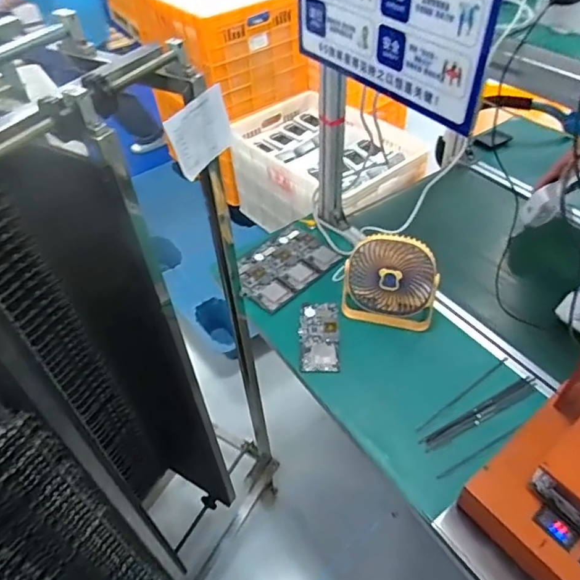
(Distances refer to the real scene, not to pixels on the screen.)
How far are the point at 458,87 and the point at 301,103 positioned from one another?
61.78 inches

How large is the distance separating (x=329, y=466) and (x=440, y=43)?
45.71 inches

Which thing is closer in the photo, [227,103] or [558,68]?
[558,68]

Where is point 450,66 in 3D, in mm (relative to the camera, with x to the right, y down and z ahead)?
(222, -310, 664)

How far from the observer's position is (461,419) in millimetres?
796

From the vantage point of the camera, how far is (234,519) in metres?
1.37

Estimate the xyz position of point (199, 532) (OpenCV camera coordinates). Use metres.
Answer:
(-0.239, 0.639, 1.319)

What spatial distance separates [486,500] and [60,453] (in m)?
0.54

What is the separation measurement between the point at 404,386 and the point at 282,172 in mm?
1175

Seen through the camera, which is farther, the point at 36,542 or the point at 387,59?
the point at 387,59

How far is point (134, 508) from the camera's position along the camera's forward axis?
2.779 ft

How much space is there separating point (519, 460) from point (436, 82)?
535 millimetres

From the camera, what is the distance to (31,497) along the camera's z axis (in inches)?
23.56

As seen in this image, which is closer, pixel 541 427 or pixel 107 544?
pixel 541 427

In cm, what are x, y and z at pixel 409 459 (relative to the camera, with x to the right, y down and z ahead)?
(18.0, 25.4, 74.7)

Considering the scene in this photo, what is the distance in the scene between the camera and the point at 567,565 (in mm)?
578

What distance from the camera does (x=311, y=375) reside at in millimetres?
857

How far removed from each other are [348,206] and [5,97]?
1.26 m

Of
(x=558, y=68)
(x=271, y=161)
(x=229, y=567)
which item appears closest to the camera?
(x=558, y=68)

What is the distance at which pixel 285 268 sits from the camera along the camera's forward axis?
104.9 cm

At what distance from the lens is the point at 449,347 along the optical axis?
90.2 centimetres

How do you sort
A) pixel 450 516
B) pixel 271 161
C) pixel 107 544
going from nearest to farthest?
pixel 450 516 < pixel 107 544 < pixel 271 161

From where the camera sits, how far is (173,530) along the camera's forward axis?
1.27 m
